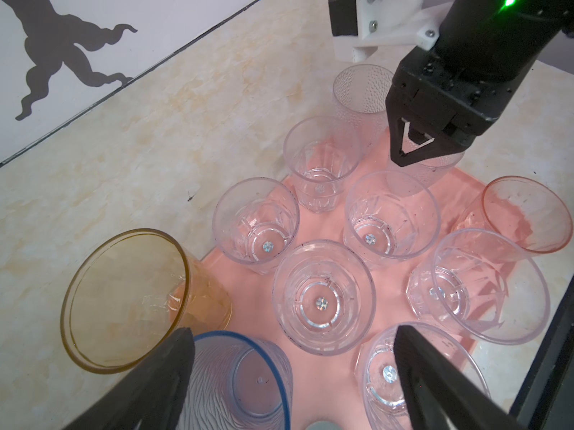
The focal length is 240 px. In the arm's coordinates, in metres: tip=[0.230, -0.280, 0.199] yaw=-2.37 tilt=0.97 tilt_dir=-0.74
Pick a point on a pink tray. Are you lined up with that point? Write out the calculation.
Pink tray: at (327, 397)
Spot straight below the gripper: (301, 344)
Offset right in the picture ~ 0.020 m
Offset up in the picture ~ -0.043 m
Picture right, in the arm's axes = (cos(yaw), sin(yaw)) = (cos(-2.37), sin(-2.37)) = (-0.717, -0.697)
Picture up, in the arm's axes = (-sin(yaw), cos(yaw)) = (0.697, -0.717)
Move = offset right * picture right + offset up * picture up = 0.020 * (-0.717, -0.697) + (-0.043) * (0.697, -0.717) = (-0.044, 0.017) m
New position = tip + move = (0.230, -0.280) + (-0.044, 0.017) = (0.186, -0.263) m
Distance to move = sqrt((-0.044)**2 + 0.017**2) = 0.047 m
Lined up (within 0.02 m)? 0.047 >= 0.02, so no
